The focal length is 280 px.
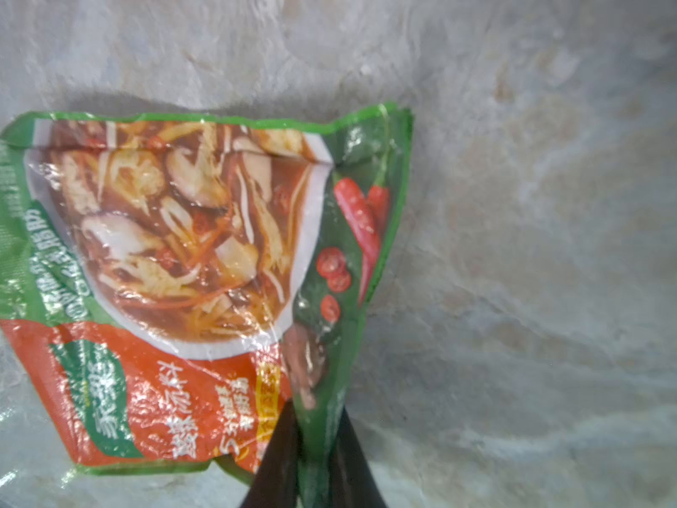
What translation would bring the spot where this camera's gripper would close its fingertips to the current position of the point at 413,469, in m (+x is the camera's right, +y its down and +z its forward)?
(0.036, 0.021, 0.010)

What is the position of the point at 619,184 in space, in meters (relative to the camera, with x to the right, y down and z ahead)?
(0.066, -0.015, 0.074)

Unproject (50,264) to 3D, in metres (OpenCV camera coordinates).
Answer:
(-0.094, 0.003, 0.084)

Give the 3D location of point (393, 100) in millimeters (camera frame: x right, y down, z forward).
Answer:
(14, -38, 76)

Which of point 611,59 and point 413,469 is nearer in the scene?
point 611,59

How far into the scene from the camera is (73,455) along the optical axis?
3.92 inches

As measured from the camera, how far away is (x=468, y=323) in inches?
3.46

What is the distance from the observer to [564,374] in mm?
87

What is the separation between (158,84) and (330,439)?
0.354 feet

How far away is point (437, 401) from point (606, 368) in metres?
0.046

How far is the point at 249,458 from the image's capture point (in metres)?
0.095

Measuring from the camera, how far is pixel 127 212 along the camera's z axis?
0.080m

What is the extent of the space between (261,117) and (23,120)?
75 millimetres

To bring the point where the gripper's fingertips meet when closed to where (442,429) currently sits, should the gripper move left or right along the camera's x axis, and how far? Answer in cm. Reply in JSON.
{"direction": "right", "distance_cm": 4.4}

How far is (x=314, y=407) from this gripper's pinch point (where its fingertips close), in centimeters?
2.4

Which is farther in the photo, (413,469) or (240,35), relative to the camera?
(413,469)

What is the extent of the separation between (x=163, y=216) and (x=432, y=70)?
82 millimetres

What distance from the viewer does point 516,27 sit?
6.9 cm

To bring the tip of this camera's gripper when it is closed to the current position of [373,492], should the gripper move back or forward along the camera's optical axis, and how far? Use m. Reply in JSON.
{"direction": "back", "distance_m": 0.035}

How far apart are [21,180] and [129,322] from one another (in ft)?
0.172

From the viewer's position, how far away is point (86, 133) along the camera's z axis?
0.259ft

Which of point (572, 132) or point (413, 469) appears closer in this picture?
point (572, 132)

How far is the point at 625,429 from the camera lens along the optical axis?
8.8cm

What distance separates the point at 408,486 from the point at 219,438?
7.0 cm

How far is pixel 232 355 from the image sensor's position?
87 millimetres
